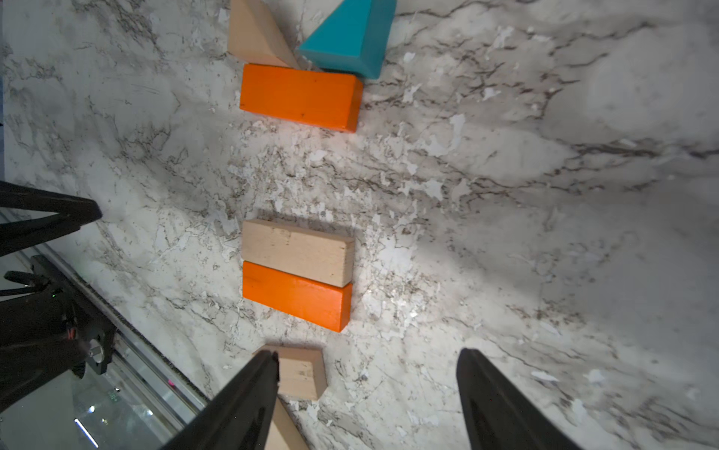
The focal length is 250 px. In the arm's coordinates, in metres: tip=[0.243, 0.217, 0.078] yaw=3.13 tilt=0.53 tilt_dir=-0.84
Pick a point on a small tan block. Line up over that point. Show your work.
Small tan block: at (303, 374)
Spot straight below the gripper: (404, 299)
Offset right in the picture ≈ -0.070 m
Offset up in the picture ≈ -0.059 m
Picture right, in the arm's axes = (cos(yaw), sin(yaw)) = (cos(3.13), sin(3.13)) = (-1.000, 0.012)
Picture up, in the arm's axes = (-sin(yaw), cos(yaw)) = (-0.012, -1.000)
Move = offset right × picture right + offset up × picture up = -0.070 × (-1.000, 0.012) + (-0.059) × (-0.012, -1.000) = (0.071, 0.058) m
Target = tip + move = (0.243, 0.217) + (0.071, 0.058) = (0.314, 0.275) m
Length of the move = √(0.071² + 0.058²) = 0.092 m
Lined up before moving (within 0.02 m)? 0.092 ≥ 0.02, so no
